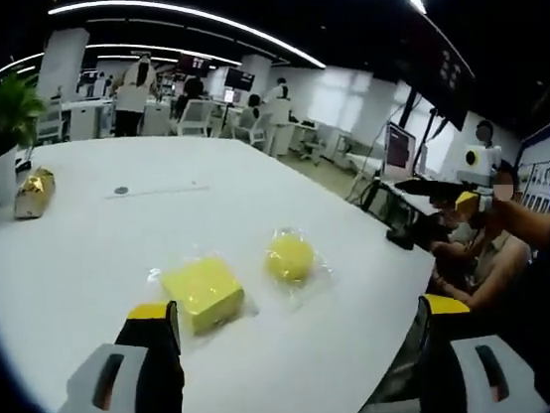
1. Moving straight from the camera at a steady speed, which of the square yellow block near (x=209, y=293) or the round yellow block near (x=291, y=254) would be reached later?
the round yellow block
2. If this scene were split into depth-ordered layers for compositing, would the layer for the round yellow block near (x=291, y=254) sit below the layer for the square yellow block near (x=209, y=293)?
yes
